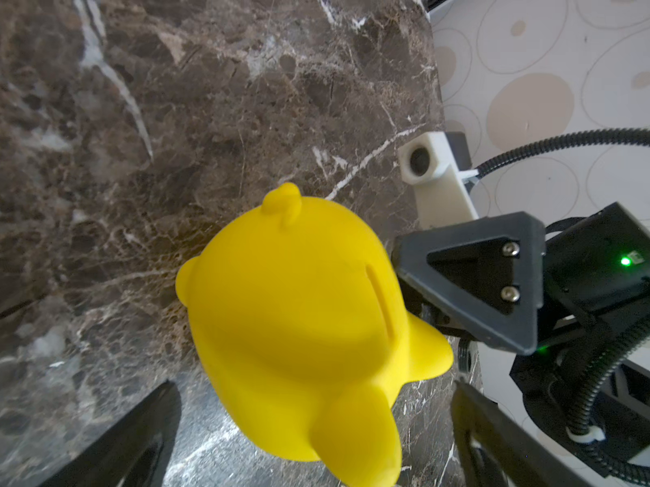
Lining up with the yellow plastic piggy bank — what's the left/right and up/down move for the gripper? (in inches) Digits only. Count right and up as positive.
[0.0, 0.7]

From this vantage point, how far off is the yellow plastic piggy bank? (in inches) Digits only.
3.7

